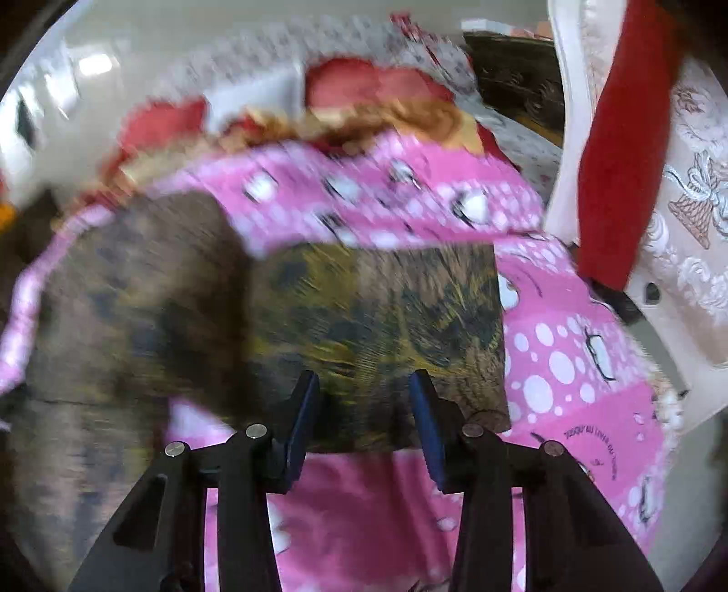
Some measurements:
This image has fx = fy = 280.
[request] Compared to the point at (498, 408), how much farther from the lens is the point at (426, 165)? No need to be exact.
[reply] Close to 19cm.
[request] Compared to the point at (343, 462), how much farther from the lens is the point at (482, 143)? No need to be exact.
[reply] Close to 17cm.
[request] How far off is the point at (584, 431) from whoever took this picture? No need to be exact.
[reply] The point at (584, 431) sits about 13cm away.
